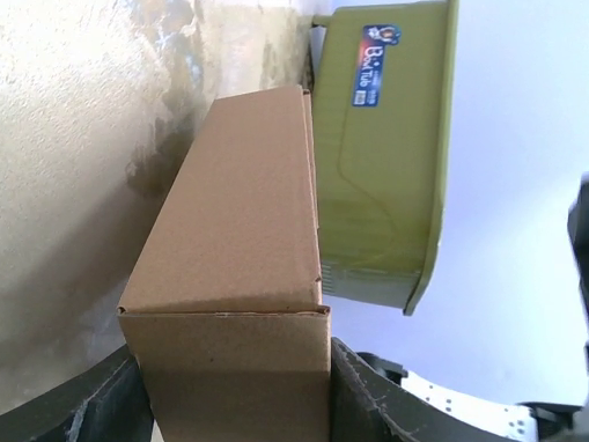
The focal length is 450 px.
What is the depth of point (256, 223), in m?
0.13
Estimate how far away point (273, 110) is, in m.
0.21
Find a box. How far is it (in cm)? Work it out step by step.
Location: (226, 318)
Edges: (122, 298), (319, 298)
Size in pixels = 319 - 122 = 197 px
Physical size ≈ 4.7 cm
Depth = focal length × physical size / size in pixels = 450 × 4.7 / 197 = 10.7 cm
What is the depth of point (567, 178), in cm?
72.3
